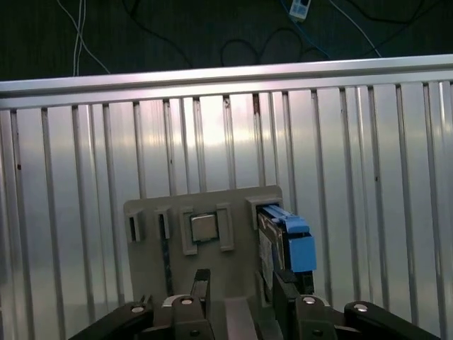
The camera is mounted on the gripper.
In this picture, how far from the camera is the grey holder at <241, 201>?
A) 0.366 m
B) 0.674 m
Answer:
A
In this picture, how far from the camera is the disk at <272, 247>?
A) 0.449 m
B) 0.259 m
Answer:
B
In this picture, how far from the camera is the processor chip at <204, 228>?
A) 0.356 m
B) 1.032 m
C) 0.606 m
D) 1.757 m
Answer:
A
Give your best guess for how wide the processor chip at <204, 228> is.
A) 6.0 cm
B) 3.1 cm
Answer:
B
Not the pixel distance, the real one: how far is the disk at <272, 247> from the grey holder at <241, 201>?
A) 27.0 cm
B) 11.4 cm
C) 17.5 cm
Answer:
B
